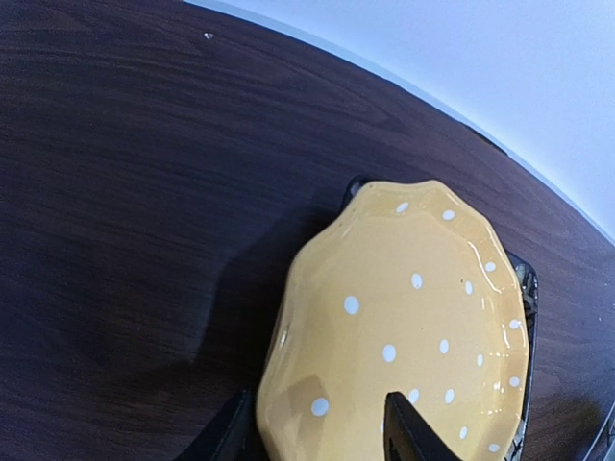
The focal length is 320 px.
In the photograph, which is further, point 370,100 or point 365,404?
point 370,100

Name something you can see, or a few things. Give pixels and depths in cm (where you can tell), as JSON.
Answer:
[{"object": "orange dotted plate", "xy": [404, 307], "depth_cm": 15.9}, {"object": "black floral square plate", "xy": [527, 288]}]

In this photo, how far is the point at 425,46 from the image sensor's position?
0.234m

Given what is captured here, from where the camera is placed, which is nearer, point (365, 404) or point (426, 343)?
point (365, 404)

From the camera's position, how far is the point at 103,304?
0.122m

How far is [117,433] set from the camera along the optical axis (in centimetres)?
10.8

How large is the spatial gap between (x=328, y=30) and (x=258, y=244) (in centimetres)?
19.4

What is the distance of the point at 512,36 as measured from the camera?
0.663 ft

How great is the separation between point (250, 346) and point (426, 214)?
0.382 ft

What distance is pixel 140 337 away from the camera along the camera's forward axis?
12.5cm

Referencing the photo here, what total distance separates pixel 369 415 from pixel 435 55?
280 millimetres

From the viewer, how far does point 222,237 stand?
0.507ft

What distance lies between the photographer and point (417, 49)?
239 millimetres

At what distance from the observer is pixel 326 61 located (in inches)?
8.69

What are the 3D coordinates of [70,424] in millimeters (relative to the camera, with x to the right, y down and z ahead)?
(-109, 82, 99)

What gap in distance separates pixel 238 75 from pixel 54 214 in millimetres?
136

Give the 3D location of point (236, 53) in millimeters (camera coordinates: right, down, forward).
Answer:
(-53, -126, 188)

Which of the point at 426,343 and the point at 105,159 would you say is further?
the point at 426,343
